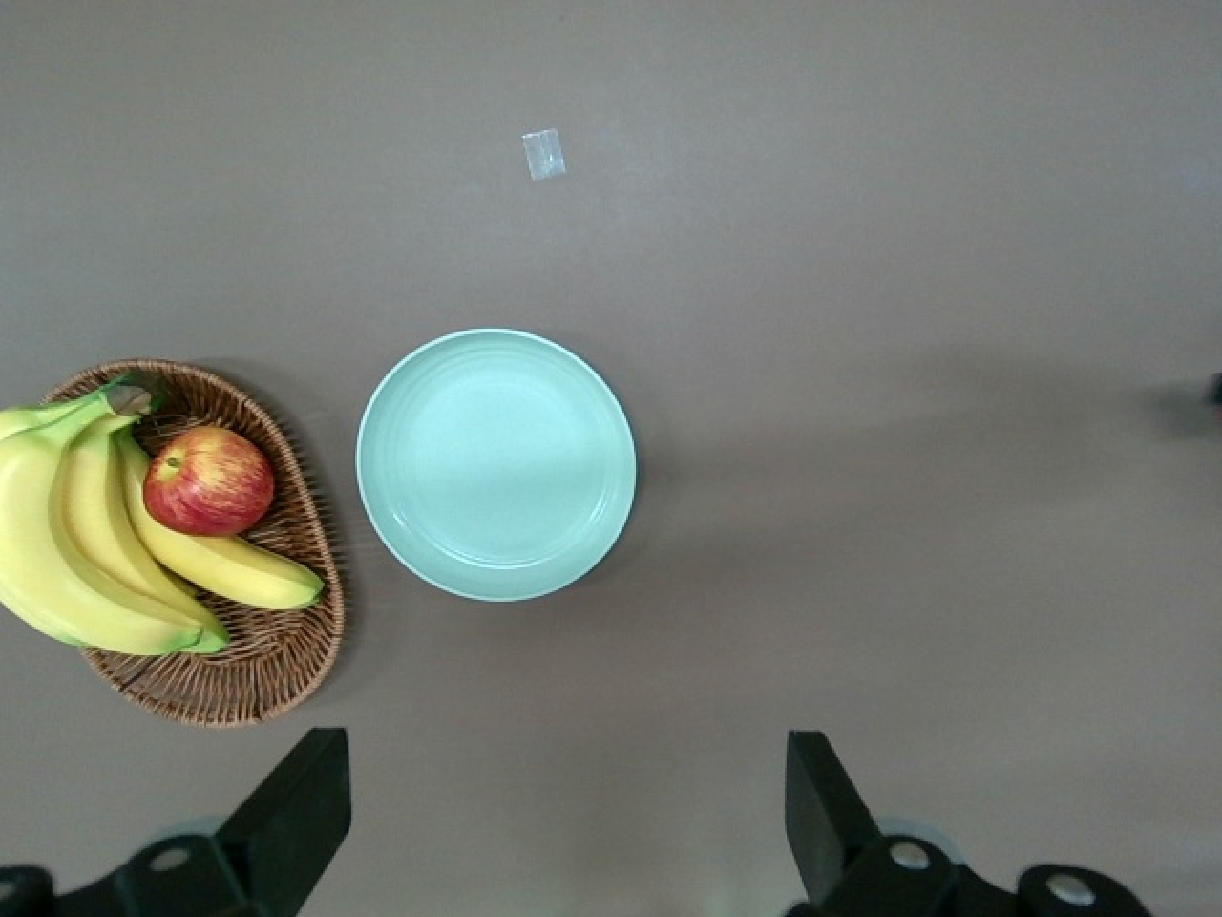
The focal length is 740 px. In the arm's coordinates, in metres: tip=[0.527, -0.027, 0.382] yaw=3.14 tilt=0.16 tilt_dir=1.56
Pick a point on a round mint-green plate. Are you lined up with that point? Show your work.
Round mint-green plate: at (493, 444)
Going straight down, the gripper lands at: (603, 425)
Error right in the picture ~ -0.080 m
Error up in the picture ~ -0.013 m
Picture right, in the arm's axes = (cos(yaw), sin(yaw)) = (cos(3.14), sin(3.14)) = (-1.000, 0.002)
Picture up, in the arm's axes = (-sin(yaw), cos(yaw)) = (-0.002, -1.000)
Move = error right * picture right + error up * picture up = -0.080 * (-1.000, 0.002) + (-0.013) * (-0.002, -1.000) = (0.080, 0.013) m
Goal = tip + move = (0.527, -0.027) + (0.080, 0.013) = (0.607, -0.014) m
Distance to move = sqrt(0.080**2 + 0.013**2) = 0.081 m
Lined up (within 0.02 m)? 0.081 >= 0.02, so no
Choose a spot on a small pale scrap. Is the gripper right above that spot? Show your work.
Small pale scrap: at (545, 157)
Going straight down, the gripper lands at: (603, 425)
Error right in the picture ~ -0.035 m
Error up in the picture ~ 0.184 m
Picture right, in the arm's axes = (cos(yaw), sin(yaw)) = (cos(3.14), sin(3.14)) = (-1.000, 0.002)
Picture up, in the arm's axes = (-sin(yaw), cos(yaw)) = (-0.002, -1.000)
Move = error right * picture right + error up * picture up = -0.035 * (-1.000, 0.002) + 0.184 * (-0.002, -1.000) = (0.035, -0.184) m
Goal = tip + move = (0.527, -0.027) + (0.035, -0.184) = (0.562, -0.211) m
Distance to move = sqrt(0.035**2 + (-0.184)**2) = 0.187 m
Lined up (within 0.02 m)? 0.187 >= 0.02, so no
